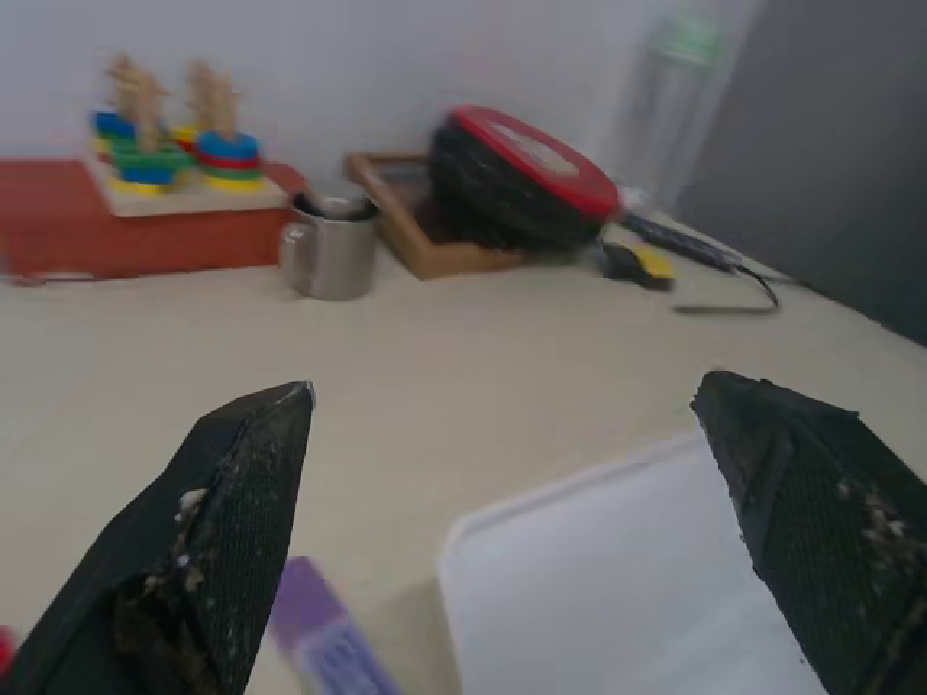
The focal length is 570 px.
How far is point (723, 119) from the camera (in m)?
0.89
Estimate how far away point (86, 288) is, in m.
0.40
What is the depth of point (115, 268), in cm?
42.4
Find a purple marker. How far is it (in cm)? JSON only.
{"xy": [326, 637], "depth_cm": 22.5}
